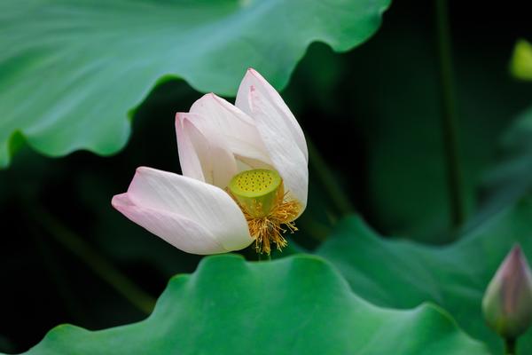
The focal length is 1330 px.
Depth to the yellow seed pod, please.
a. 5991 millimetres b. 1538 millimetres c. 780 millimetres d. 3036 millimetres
c.
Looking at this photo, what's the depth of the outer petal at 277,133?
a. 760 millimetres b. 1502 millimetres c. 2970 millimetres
a.
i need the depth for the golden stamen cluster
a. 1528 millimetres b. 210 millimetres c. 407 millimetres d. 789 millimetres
d.
